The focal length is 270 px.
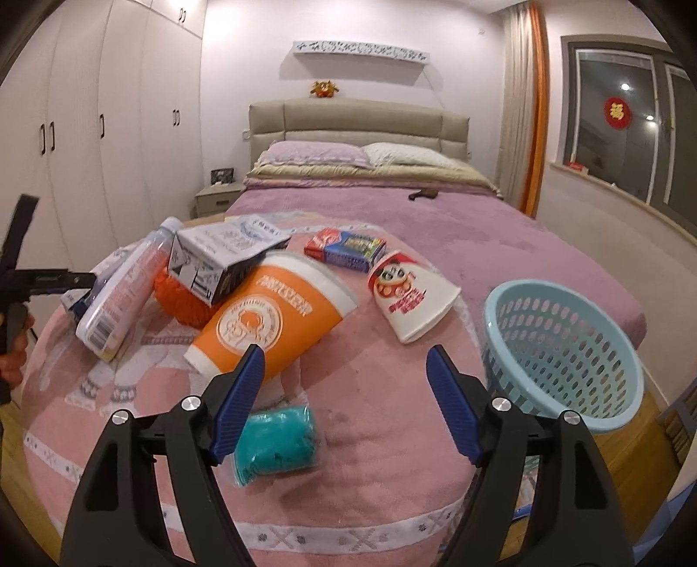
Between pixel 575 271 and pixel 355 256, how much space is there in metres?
0.99

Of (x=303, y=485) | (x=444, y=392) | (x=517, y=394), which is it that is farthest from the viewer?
(x=517, y=394)

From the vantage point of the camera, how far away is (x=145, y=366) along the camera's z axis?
0.18 meters

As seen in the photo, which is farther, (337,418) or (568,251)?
(568,251)

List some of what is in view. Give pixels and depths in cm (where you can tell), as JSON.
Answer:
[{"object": "window", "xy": [627, 122]}, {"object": "bed", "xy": [478, 244], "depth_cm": 87.8}, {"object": "light blue basket", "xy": [562, 353], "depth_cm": 34.2}, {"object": "teal bag", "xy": [277, 441], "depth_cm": 11.9}, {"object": "pink blanket", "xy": [370, 392], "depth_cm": 18.2}, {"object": "milk carton", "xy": [222, 258], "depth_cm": 17.2}]

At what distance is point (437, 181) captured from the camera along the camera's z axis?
1603mm

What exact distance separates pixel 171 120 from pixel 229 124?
624 mm

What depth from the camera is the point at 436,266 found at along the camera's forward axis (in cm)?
72.7

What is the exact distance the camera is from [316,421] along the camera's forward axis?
16.2 cm

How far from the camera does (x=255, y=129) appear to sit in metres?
1.80

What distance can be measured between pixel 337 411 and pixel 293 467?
0.184 ft

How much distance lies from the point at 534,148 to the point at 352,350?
8.035 feet

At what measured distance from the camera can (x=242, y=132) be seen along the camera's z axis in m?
1.93

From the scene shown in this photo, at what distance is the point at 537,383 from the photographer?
0.38 metres

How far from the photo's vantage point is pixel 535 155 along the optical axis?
167.0 cm

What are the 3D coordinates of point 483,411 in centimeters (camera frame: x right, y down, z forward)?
(4.2, 4.0, 6.9)

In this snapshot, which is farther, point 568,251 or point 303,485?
point 568,251

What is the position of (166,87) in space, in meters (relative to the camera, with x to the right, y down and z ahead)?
(-1.244, -1.336, 1.133)
